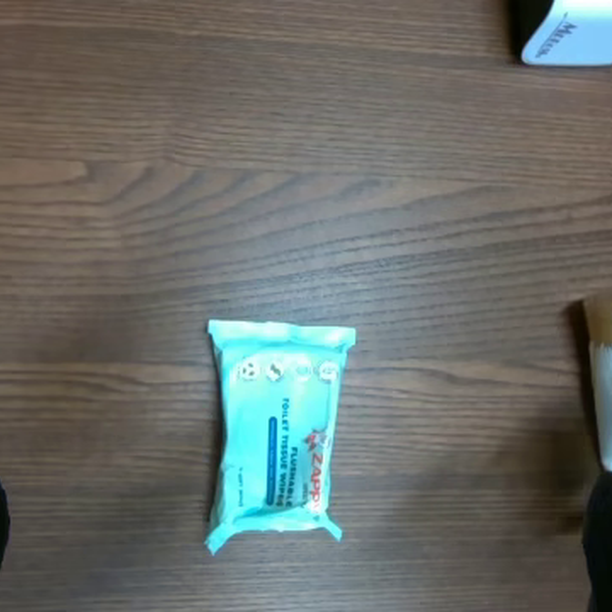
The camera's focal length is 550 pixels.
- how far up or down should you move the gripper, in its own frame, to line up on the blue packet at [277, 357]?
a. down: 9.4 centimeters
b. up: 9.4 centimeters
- a. down: 9.4 centimeters
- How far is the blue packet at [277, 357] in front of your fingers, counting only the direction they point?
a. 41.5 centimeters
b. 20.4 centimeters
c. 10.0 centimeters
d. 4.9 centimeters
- b. 20.4 centimeters
